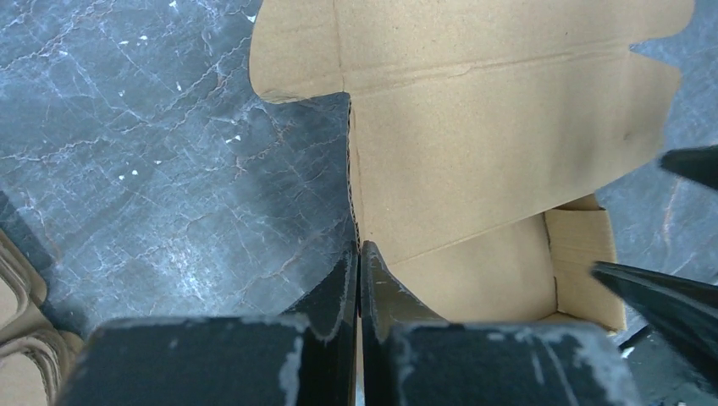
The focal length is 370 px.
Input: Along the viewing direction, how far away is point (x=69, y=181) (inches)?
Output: 8 inches
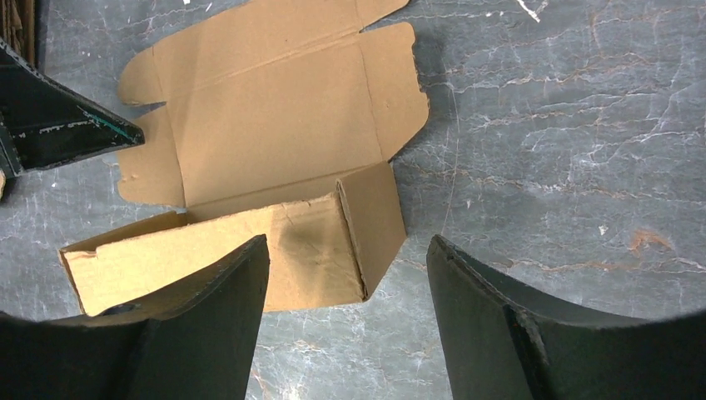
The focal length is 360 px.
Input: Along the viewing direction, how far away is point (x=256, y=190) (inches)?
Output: 11 inches
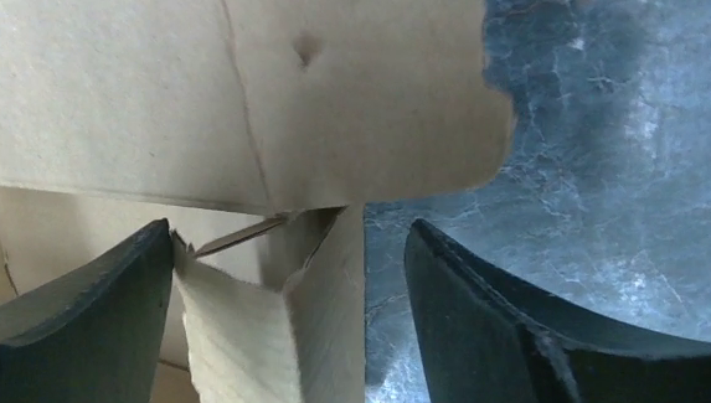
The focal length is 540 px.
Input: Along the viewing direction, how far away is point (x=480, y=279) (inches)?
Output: 4 inches
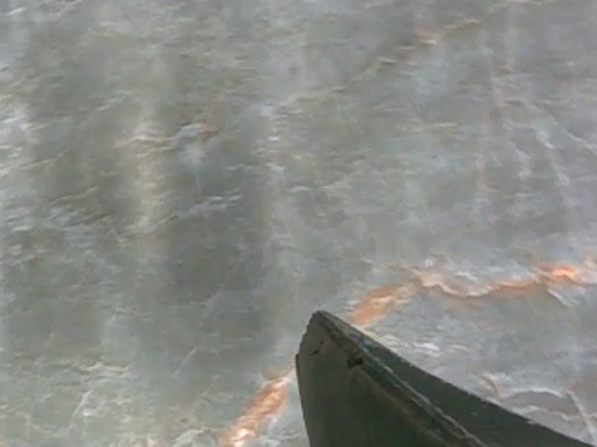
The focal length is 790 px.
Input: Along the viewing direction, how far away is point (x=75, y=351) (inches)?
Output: 8 inches
